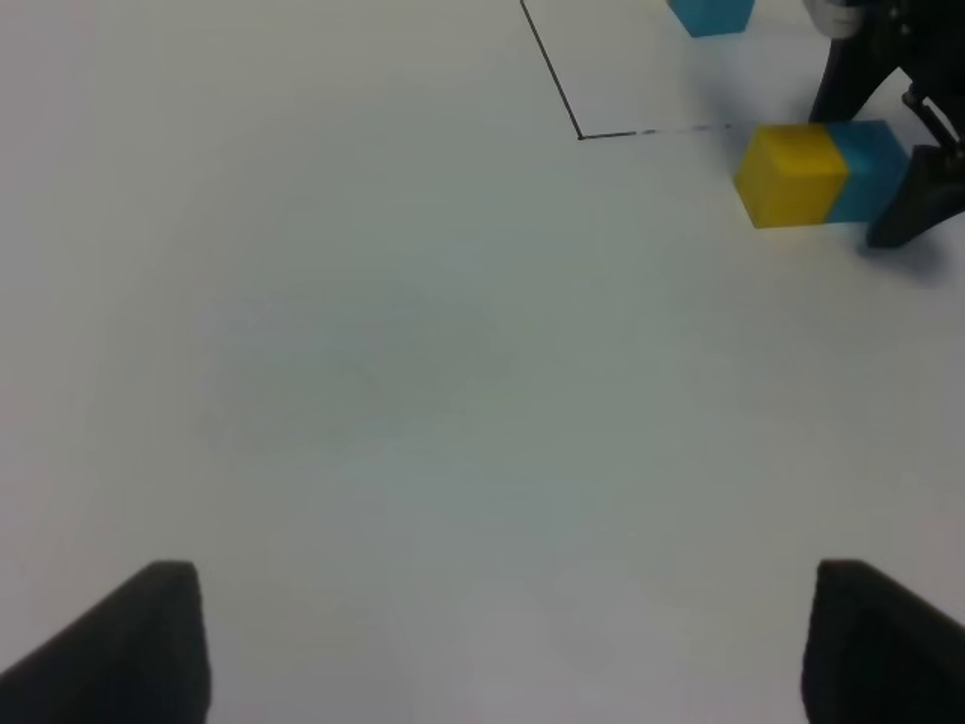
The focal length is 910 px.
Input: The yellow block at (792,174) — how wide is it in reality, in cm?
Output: Close to 6.0 cm.
